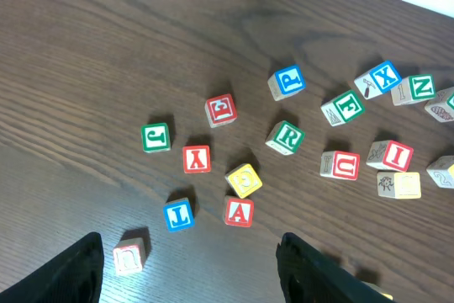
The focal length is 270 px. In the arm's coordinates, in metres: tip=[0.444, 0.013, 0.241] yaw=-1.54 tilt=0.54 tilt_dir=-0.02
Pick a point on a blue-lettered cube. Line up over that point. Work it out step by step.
Blue-lettered cube: at (178, 210)
Going straight down, the gripper lands at: (181, 194)
Error right in the picture ≈ -0.002 m
Error up in the picture ≈ -0.016 m
Picture right, in the arm's axes = (cos(yaw), sin(yaw)) = (cos(-1.54), sin(-1.54)) = (0.031, -1.000)
Picture up, in the arm's axes = (-sin(yaw), cos(yaw)) = (1.000, 0.031)
Move = error right × picture right + error up × picture up = -0.002 × (0.031, -1.000) + (-0.016) × (1.000, 0.031) = (-0.016, 0.002) m
Target = tip + move = (0.444, 0.013) + (-0.016, 0.002) = (0.428, 0.015) m
Length of the move = √((-0.016)² + 0.002²) = 0.016 m
Lined up before moving (within 0.02 m)? 0.016 < 0.02, so yes
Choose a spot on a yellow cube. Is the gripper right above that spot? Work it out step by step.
Yellow cube: at (243, 180)
Going straight down, the gripper lands at: (181, 194)
Error right in the picture ≈ 0.071 m
Error up in the picture ≈ 0.020 m
Picture right, in the arm's axes = (cos(yaw), sin(yaw)) = (cos(-1.54), sin(-1.54)) = (0.031, -1.000)
Picture up, in the arm's axes = (-sin(yaw), cos(yaw)) = (1.000, 0.031)
Move = error right × picture right + error up × picture up = 0.071 × (0.031, -1.000) + 0.020 × (1.000, 0.031) = (0.022, -0.070) m
Target = tip + move = (0.444, 0.013) + (0.022, -0.070) = (0.466, -0.057) m
Length of the move = √(0.022² + (-0.070)²) = 0.073 m
Lined up (within 0.02 m)? 0.073 ≥ 0.02, so no
